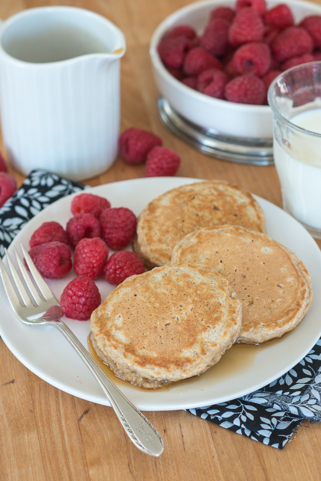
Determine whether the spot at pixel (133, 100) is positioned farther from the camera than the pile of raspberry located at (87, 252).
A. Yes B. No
A. Yes
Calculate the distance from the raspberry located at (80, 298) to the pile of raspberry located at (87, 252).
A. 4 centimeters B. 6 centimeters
A. 4 centimeters
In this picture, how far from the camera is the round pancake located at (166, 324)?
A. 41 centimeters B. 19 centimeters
A. 41 centimeters
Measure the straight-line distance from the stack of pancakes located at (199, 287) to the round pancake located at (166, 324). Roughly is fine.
3 centimeters
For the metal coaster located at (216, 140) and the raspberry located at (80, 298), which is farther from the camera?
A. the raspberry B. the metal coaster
B. the metal coaster
